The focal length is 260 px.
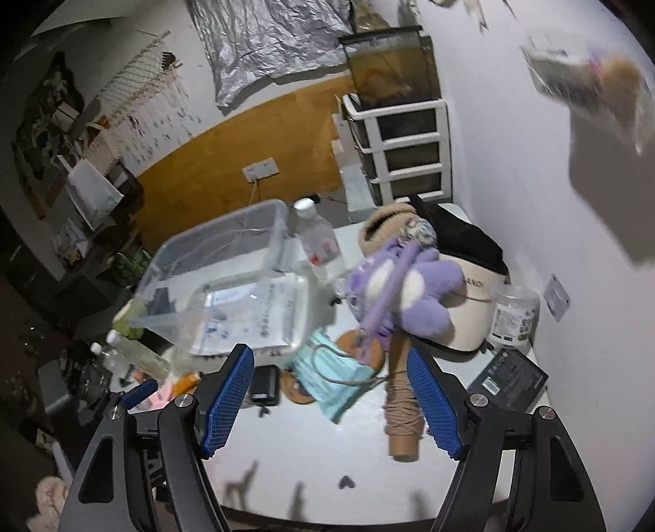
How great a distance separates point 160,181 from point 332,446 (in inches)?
58.28

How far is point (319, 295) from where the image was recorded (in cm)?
58.3

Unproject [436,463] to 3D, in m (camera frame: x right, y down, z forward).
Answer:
(0.165, 0.297, 0.282)

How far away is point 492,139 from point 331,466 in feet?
2.049

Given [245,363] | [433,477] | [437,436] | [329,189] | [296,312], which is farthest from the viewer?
[329,189]

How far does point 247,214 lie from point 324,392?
0.388 m

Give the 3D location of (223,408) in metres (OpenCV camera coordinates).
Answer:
(-0.038, 0.051, 0.078)

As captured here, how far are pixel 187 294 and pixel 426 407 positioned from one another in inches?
32.62

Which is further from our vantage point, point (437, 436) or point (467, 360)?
point (467, 360)

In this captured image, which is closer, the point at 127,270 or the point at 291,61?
the point at 291,61

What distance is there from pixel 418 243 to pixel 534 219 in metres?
0.219

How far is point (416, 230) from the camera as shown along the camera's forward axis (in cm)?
46.0

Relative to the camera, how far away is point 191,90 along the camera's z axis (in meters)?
0.867

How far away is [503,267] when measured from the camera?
16.70 inches

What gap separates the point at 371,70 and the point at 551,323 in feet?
1.986

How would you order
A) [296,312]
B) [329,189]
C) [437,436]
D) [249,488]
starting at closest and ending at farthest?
1. [437,436]
2. [249,488]
3. [296,312]
4. [329,189]

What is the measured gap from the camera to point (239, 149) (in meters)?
1.102

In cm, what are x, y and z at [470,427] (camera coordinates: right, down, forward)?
(4.8, 5.3, 6.4)

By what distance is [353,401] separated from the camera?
0.400 meters

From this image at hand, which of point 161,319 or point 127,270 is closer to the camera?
point 161,319

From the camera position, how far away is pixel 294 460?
0.351 meters

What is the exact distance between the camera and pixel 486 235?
1.567 ft

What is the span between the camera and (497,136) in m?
0.332
